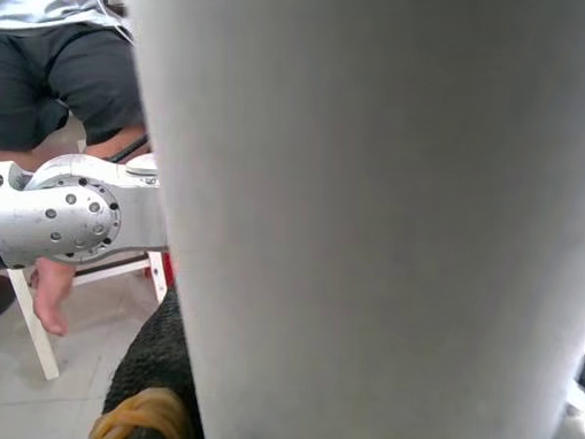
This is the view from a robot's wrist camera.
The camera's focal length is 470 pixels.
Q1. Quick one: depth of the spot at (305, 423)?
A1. 6.7 centimeters

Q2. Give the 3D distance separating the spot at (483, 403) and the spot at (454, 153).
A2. 3.6 centimeters

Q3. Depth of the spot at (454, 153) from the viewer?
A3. 4.9 centimeters

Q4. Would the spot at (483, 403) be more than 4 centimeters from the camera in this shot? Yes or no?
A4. yes

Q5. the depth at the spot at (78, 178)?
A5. 24.5 centimeters

